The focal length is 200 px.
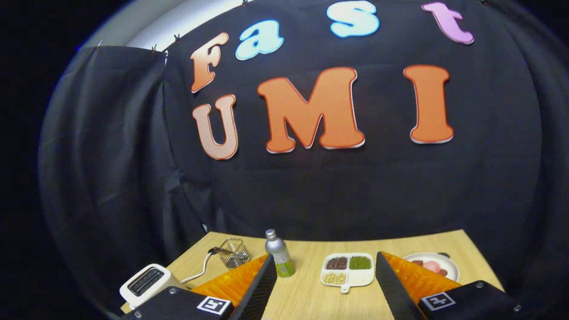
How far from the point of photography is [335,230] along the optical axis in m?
0.733

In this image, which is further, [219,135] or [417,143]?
[219,135]

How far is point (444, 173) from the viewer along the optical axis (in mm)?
493

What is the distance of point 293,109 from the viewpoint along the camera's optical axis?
684 millimetres

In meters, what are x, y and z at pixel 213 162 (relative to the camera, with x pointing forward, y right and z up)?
(0.971, -0.361, -0.008)

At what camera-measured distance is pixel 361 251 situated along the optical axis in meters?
0.564

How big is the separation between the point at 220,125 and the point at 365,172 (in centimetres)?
67.3

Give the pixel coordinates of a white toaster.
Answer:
(146, 283)

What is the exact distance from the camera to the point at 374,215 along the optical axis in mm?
638

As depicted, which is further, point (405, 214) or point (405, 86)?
point (405, 214)

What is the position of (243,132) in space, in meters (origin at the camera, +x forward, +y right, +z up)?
(0.821, -0.175, 0.132)

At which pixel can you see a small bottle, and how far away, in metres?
(278, 252), 0.503 metres

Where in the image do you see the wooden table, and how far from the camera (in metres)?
(320,314), 0.335 metres

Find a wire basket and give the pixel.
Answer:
(234, 252)

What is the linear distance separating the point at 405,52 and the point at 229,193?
3.350ft

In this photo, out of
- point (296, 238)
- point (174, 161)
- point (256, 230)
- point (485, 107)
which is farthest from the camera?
point (174, 161)

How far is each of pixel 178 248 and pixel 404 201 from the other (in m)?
1.239

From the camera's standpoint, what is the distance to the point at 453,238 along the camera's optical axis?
45.0 cm

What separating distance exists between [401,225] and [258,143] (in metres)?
0.668

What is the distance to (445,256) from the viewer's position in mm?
366

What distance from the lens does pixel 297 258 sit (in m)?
0.609
